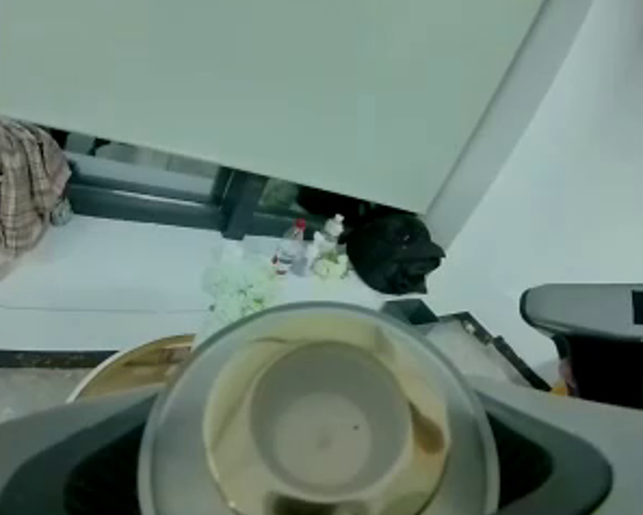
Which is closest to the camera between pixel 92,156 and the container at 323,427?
the container at 323,427
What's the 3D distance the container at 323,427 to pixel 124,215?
around 108.2 cm
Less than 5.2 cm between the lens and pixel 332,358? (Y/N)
N
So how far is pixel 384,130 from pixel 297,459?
around 118.5 cm
